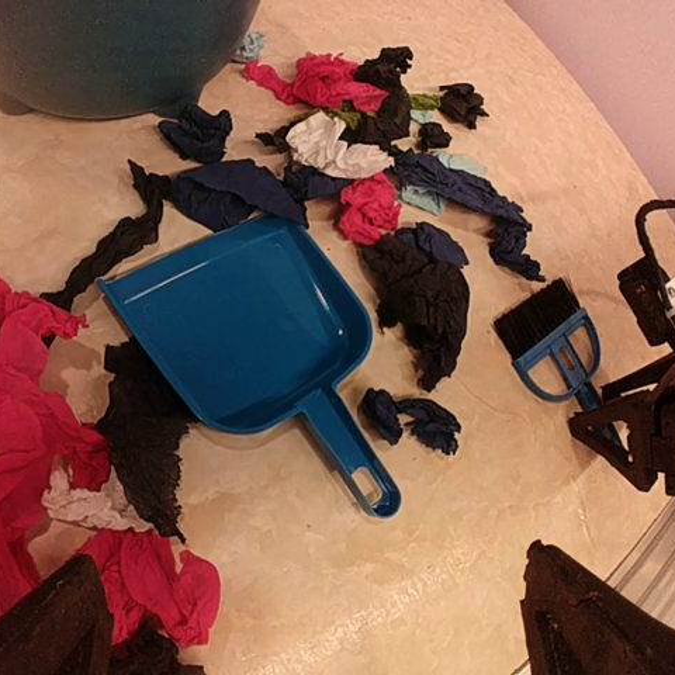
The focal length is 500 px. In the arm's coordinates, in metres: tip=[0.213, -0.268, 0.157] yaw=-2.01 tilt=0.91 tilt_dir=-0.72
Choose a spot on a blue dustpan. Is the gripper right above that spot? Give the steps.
Blue dustpan: at (249, 322)
Spot straight below the gripper: (211, 559)
Error right in the image ≈ 0.017 m
Error up in the image ≈ 0.127 m
Image right, in the arm's axes = (cos(yaw), sin(yaw)) = (cos(-2.01), sin(-2.01)) = (-0.425, -0.905)
Image up, in the arm's axes = (-sin(yaw), cos(yaw)) = (0.905, -0.425)
Move = error right × image right + error up × image up = 0.017 × (-0.425, -0.905) + 0.127 × (0.905, -0.425) = (0.108, -0.069) m
Target = tip + move = (0.213, -0.268) + (0.108, -0.069) = (0.321, -0.337) m
Length of the move = √(0.108² + (-0.069)²) = 0.128 m
Lined up (within 0.02 m)? 0.128 ≥ 0.02, so no
